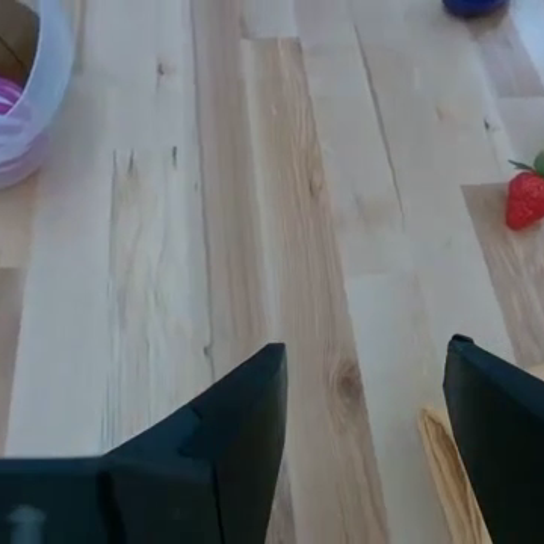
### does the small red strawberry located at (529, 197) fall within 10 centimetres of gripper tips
No

